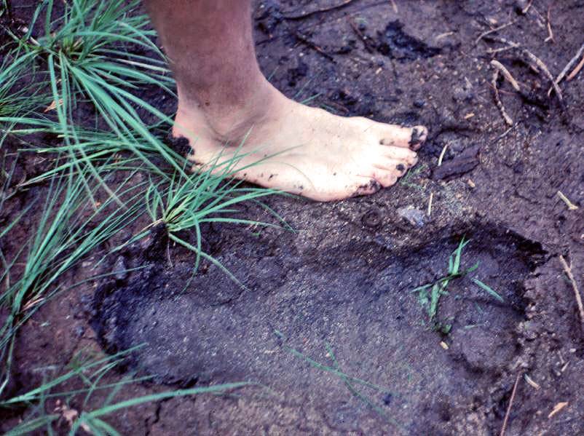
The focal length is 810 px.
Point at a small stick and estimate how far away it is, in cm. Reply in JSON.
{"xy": [574, 287], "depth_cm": 81.3}
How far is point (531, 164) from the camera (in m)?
0.884
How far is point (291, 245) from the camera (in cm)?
85.3
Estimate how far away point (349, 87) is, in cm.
93.6
